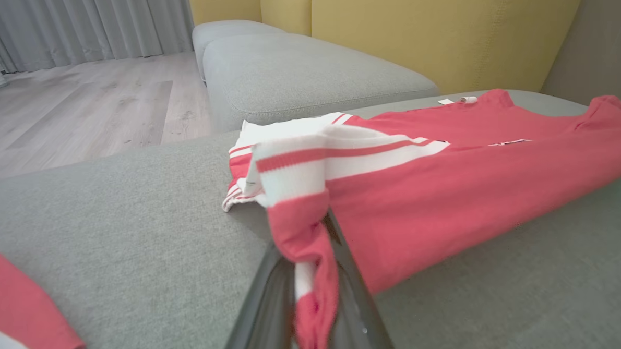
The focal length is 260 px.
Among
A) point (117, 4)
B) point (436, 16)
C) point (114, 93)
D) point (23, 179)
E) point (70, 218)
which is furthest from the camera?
point (117, 4)

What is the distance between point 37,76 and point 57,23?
65.6 centimetres

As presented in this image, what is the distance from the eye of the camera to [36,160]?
1.003 metres

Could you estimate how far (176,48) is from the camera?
300.2cm

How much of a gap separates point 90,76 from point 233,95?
8.073 feet

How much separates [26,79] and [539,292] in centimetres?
358.0

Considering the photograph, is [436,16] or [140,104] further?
[140,104]

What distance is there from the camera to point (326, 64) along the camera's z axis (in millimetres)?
682

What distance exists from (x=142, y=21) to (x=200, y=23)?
97.6 centimetres

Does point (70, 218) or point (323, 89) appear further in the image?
point (323, 89)

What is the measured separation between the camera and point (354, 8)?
3.426 feet

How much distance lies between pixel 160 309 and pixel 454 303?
0.162 metres

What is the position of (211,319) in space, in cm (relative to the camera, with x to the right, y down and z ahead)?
(-5.2, 7.6, 12.9)

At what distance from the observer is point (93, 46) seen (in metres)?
2.695

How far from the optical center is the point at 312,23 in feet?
4.716

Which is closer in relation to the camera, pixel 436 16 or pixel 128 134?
pixel 436 16

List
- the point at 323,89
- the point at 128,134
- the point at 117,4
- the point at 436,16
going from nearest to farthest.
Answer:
the point at 323,89, the point at 436,16, the point at 128,134, the point at 117,4

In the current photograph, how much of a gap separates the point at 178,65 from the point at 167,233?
2.761m

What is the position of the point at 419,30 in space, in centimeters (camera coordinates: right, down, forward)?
(31.7, -41.8, 75.2)

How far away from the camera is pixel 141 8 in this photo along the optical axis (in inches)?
105.49

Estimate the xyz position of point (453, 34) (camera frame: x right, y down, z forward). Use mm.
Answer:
(364, -356, 656)

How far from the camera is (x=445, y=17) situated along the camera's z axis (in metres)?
0.670

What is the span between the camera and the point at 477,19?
59.9 centimetres
